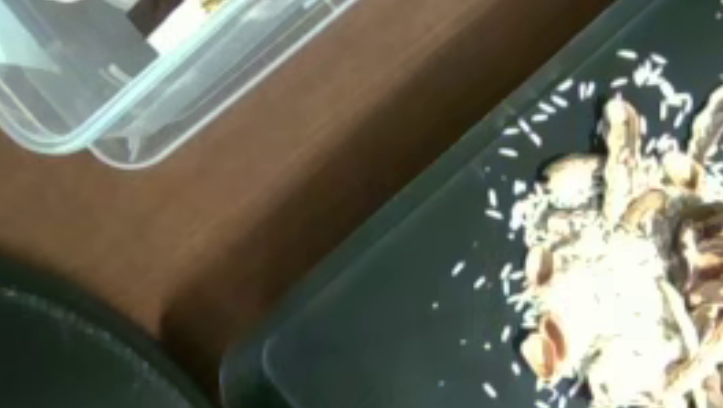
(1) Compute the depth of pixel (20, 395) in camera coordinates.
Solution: 387 mm.
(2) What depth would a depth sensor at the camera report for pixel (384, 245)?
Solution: 374 mm.
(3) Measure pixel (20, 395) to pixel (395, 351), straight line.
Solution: 169 mm.
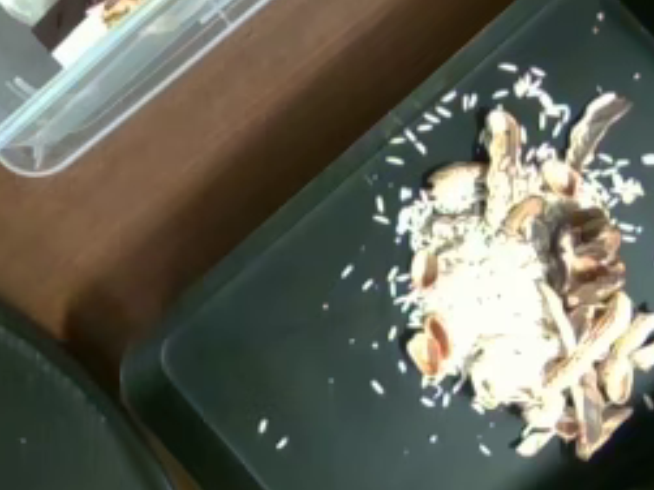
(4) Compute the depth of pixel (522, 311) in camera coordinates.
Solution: 365 mm.
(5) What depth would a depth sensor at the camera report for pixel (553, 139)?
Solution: 369 mm.
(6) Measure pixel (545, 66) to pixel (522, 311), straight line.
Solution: 102 mm.
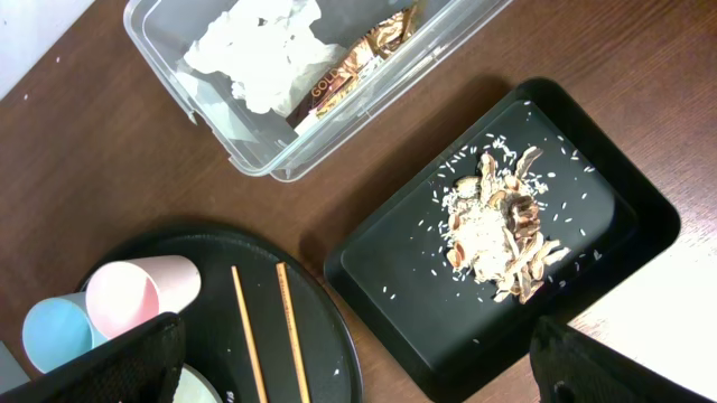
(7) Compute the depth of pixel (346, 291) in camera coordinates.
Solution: 365 mm.
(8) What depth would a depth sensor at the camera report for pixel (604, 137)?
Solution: 306 mm.
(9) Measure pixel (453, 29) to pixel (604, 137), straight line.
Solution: 169 mm.
